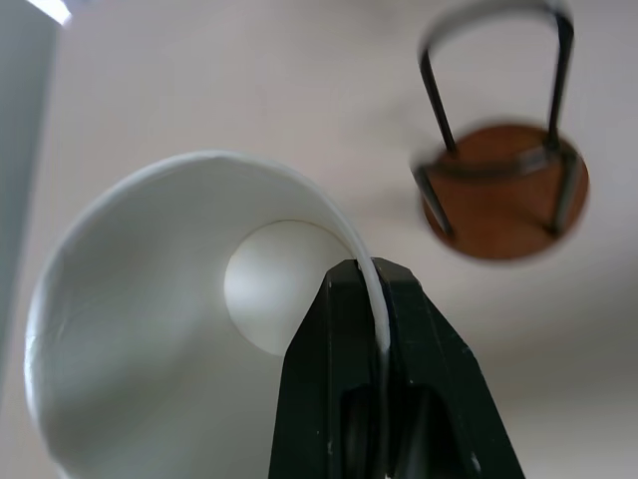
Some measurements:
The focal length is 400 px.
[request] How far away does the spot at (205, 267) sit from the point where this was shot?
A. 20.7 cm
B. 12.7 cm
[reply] B
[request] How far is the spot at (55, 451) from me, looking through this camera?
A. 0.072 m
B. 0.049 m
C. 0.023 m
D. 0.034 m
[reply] A
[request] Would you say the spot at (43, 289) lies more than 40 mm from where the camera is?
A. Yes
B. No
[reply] A
